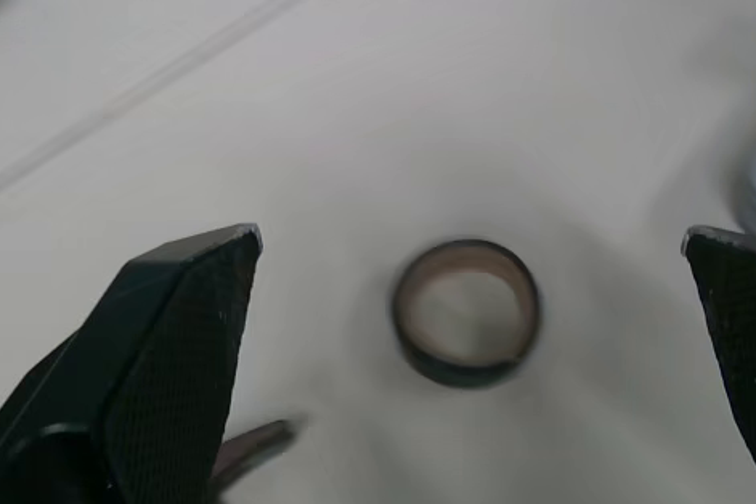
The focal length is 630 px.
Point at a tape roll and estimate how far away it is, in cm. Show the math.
Location: (466, 256)
Opposite edges: (392, 313), (540, 313)
Size in the image = 540 − 392 = 148 px
Physical size ≈ 4.0 cm
Distance from the camera = focal length × physical size / size in the image = 630 × 4.0 / 148 = 17.0 cm
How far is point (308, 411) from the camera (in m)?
0.162
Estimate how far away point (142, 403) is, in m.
0.062
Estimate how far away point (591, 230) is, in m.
0.189
